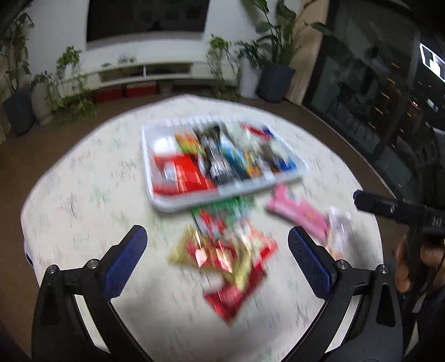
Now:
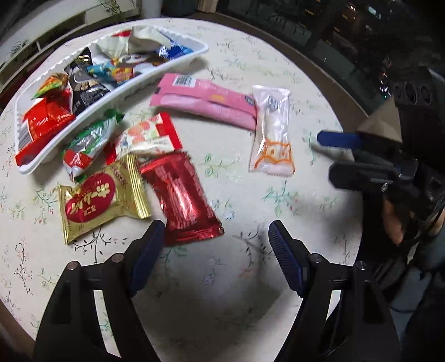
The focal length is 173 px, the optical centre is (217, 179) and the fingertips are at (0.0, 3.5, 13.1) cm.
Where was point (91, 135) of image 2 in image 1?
[224, 209]
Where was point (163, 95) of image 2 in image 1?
[276, 202]
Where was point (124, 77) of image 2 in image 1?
[254, 175]
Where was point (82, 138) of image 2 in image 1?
[217, 208]
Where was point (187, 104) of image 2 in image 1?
[290, 214]
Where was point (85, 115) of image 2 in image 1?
[225, 193]
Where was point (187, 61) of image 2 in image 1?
[294, 179]
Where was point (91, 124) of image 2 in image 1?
[224, 200]
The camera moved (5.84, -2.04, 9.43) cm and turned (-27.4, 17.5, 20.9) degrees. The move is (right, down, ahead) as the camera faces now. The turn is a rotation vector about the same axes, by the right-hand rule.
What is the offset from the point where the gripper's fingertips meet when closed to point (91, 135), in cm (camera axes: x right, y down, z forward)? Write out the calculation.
Match in image 1: (224, 209)
Lens distortion: too large to triangulate
Depth ≈ 13.0 cm
Right of the camera ≈ -12.0 cm
Down from the camera ≈ -4.2 cm
From the fingertips = (right, down, depth) − fingertips = (-12.0, -4.2, 13.0) − (0.0, 3.5, 13.1) = (-12.0, -7.7, -0.1) cm
If I closed now, would that point be between the fingertips? no
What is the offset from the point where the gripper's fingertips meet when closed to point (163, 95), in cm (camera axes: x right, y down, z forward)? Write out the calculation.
Match in image 1: (276, 202)
Lens distortion: too large to triangulate
Depth ≈ 17.0 cm
Right of the camera ≈ -6.0 cm
Down from the camera ≈ -9.4 cm
From the fingertips = (right, down, depth) − fingertips = (-6.0, -9.4, 17.0) − (0.0, 3.5, 13.1) = (-6.0, -12.9, 3.9) cm
If I closed now, would that point be between the fingertips? no
